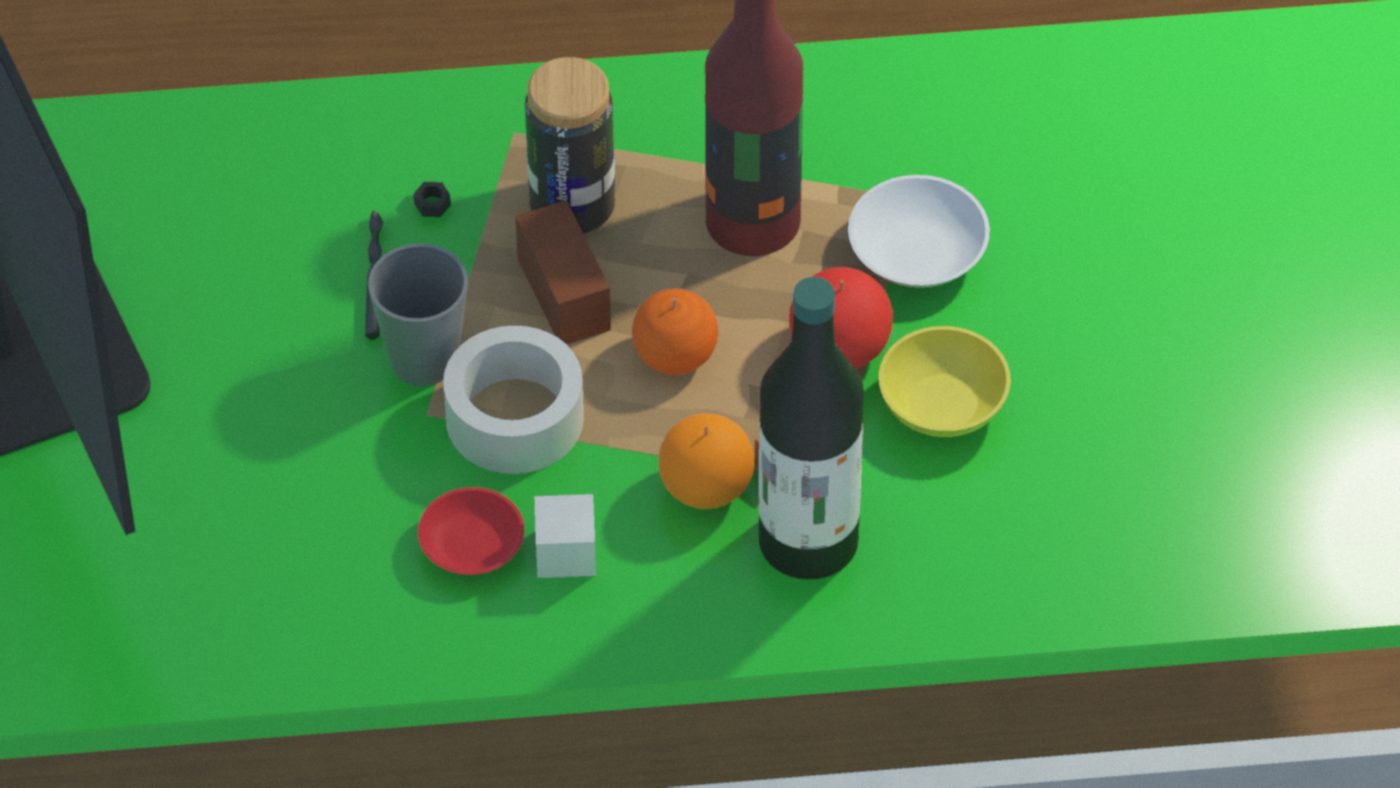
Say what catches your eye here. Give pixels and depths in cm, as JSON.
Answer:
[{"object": "block", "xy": [563, 273], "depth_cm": 402.5}]

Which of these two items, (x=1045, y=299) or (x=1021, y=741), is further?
(x=1021, y=741)

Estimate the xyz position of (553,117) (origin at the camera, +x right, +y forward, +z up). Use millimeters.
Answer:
(-113, 4002, 213)

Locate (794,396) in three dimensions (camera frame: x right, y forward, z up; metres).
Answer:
(0.068, 3.757, -0.002)

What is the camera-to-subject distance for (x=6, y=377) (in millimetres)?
4022

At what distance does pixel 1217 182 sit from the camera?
13.610 feet

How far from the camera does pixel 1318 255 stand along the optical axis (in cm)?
410.3

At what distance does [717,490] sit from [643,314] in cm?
17.0

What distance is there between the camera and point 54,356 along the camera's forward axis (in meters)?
3.828

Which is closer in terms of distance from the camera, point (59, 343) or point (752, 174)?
point (59, 343)

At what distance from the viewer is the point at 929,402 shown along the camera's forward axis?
4012mm

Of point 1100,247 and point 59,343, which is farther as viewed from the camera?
point 1100,247

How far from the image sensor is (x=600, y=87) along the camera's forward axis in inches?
158.18

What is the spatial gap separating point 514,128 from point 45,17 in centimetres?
118.2

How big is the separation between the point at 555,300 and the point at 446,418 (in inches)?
4.94

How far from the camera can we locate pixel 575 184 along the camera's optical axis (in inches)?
159.86

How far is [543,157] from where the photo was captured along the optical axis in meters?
4.044

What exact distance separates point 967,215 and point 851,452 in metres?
0.361
